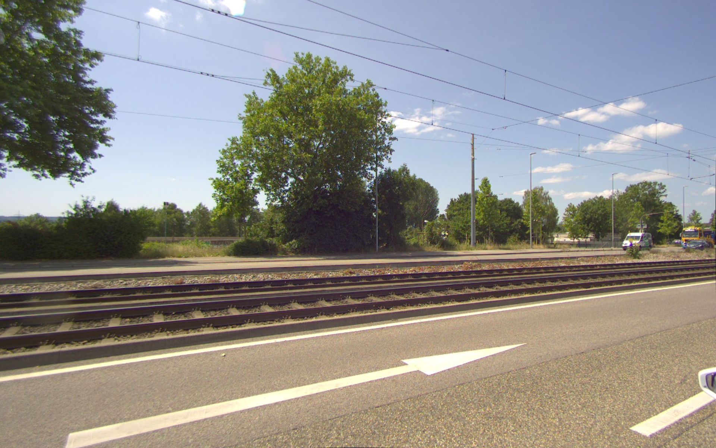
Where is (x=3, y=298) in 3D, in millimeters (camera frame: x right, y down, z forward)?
(-7875, 1516, 8097)

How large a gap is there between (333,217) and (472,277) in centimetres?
1797

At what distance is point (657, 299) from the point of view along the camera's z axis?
804 centimetres

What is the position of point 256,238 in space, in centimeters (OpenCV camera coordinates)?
(-761, 79, 2668)

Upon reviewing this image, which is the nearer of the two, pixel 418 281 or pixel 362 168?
pixel 418 281

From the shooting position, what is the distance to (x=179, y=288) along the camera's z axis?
9.89m

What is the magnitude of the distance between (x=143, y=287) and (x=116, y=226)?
48.9 feet

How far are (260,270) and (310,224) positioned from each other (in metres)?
15.9

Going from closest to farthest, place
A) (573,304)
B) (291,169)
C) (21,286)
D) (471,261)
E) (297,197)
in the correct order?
(573,304), (21,286), (471,261), (291,169), (297,197)

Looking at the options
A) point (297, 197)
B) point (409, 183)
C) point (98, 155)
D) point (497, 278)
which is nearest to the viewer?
point (497, 278)

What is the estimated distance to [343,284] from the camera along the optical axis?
9856 millimetres

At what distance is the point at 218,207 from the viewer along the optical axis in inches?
924

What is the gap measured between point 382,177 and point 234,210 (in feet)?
43.2

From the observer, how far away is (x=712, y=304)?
7.85 meters

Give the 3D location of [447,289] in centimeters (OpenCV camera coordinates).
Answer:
(239, 168, 1013)

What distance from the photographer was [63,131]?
20.8m

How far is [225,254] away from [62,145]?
37.6ft

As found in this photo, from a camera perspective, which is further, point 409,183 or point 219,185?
point 409,183

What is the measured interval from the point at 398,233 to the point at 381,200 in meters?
3.48

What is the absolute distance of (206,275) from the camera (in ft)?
36.5

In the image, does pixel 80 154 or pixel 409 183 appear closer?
pixel 80 154

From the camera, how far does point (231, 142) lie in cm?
2633

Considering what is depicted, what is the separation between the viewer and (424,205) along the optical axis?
3574cm
